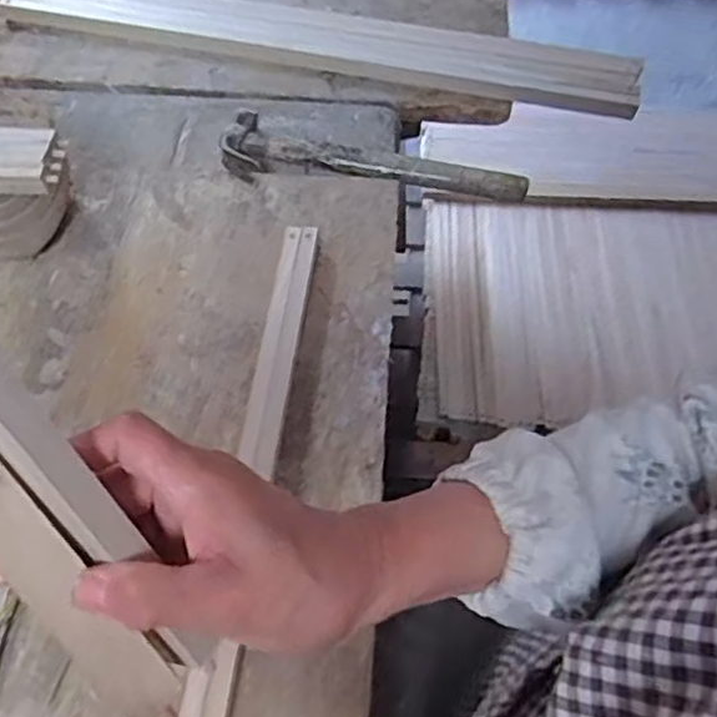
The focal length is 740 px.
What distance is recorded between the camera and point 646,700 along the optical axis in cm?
29.1

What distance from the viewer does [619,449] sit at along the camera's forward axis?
1.221 feet

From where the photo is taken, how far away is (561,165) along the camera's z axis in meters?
1.621

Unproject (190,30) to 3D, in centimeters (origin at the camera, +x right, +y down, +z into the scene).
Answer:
(-22.0, -42.8, 92.4)

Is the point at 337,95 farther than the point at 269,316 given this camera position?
Yes

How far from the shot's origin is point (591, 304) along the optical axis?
4.937ft

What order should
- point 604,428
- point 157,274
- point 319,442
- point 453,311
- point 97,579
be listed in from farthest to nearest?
point 453,311
point 157,274
point 319,442
point 604,428
point 97,579

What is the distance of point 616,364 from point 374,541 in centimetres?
123.6

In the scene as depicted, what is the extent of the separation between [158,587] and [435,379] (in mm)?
1157

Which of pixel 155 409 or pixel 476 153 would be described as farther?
pixel 476 153

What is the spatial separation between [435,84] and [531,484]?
0.692 metres

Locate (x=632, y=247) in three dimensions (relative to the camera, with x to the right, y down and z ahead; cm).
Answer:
(55.1, -22.9, 155.3)

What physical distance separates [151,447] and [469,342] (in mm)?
1173

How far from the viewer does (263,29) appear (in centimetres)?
93.2

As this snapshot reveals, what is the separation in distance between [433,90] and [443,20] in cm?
14.4

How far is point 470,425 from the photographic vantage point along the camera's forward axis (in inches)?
53.31

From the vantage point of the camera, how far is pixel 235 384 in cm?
69.6

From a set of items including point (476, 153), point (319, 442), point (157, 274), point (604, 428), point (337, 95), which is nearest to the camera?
point (604, 428)

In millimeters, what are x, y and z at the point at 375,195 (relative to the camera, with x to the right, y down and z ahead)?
(18, -181, 812)

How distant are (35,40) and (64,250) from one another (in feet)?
1.217

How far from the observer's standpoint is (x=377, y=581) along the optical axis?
1.050 feet

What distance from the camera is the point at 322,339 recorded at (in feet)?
2.402

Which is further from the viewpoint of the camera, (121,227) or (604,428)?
(121,227)
